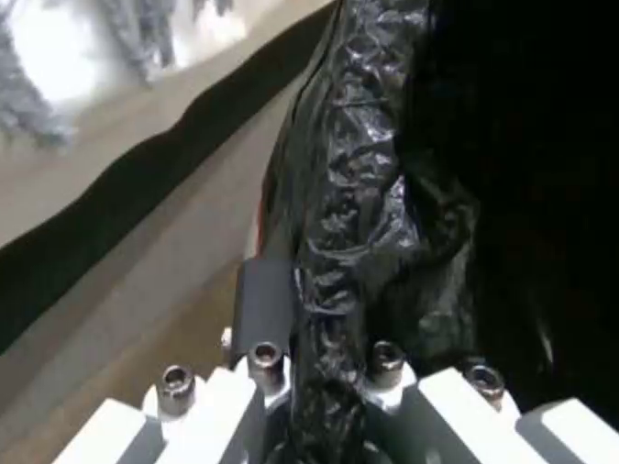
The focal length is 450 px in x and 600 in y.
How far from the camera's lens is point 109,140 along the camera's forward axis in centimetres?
21.3

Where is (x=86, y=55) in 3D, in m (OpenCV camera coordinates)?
(-0.088, -0.052, 0.168)

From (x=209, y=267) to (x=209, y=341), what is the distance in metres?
0.07

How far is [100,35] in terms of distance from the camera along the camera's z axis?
17.2 cm

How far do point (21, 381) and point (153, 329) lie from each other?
0.16 meters

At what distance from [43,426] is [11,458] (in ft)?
0.11

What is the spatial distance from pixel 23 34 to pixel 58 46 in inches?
0.52

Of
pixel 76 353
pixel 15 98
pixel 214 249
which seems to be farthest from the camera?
pixel 214 249

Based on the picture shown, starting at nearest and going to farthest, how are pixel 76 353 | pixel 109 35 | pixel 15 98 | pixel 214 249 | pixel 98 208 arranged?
pixel 15 98, pixel 109 35, pixel 98 208, pixel 76 353, pixel 214 249

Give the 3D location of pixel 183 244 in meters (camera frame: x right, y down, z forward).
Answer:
(-0.142, 0.010, 0.492)

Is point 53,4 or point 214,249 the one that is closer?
point 53,4

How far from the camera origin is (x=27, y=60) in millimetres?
146

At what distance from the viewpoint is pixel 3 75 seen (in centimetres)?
13.6

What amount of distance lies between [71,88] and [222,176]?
12.76 inches

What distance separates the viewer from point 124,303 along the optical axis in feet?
1.51

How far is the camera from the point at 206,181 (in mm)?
471

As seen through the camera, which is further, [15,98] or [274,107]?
[274,107]

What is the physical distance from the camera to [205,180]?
0.47 m

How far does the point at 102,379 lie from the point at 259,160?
0.26 m

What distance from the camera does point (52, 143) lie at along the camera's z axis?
0.17m

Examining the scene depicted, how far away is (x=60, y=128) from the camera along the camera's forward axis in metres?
0.16

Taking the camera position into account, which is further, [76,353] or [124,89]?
[76,353]

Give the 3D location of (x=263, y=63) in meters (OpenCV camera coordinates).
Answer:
(-0.044, -0.119, 0.420)
